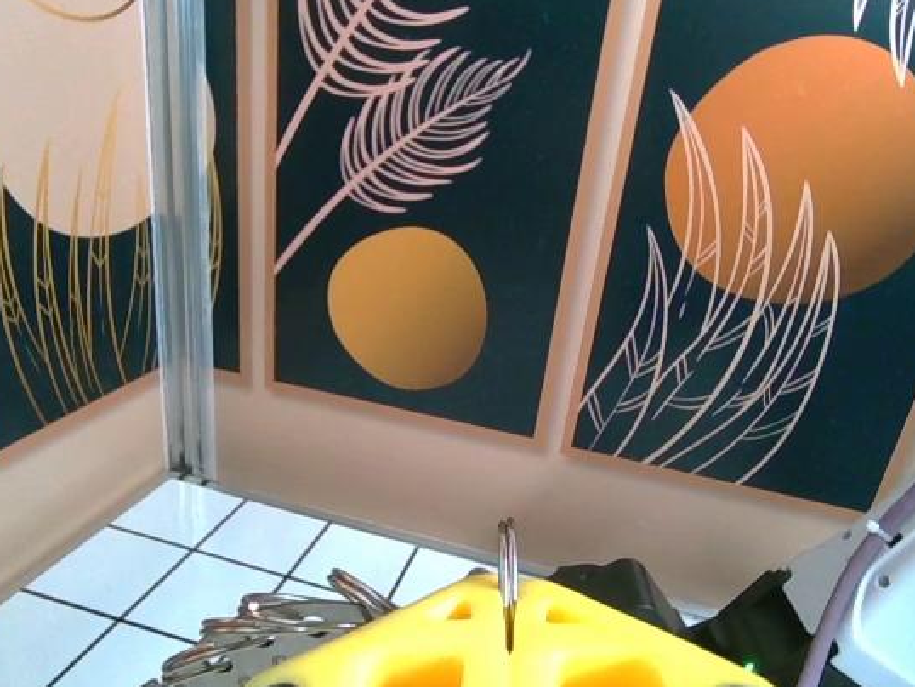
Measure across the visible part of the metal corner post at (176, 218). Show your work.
Actual size ≈ 5.5 cm
Edges: (153, 219), (209, 217)
Apparent size = √((209 - 153)² + (219 - 217)²) = 56 px
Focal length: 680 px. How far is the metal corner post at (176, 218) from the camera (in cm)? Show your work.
Depth = focal length × actual size / apparent size = 680 × 5.5 / 56 = 66.8 cm
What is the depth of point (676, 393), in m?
0.682
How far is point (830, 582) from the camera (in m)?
0.324
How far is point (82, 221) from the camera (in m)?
0.608
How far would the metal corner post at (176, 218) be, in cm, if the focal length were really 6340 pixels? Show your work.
Depth = focal length × actual size / apparent size = 6340 × 5.5 / 56 = 622.7 cm
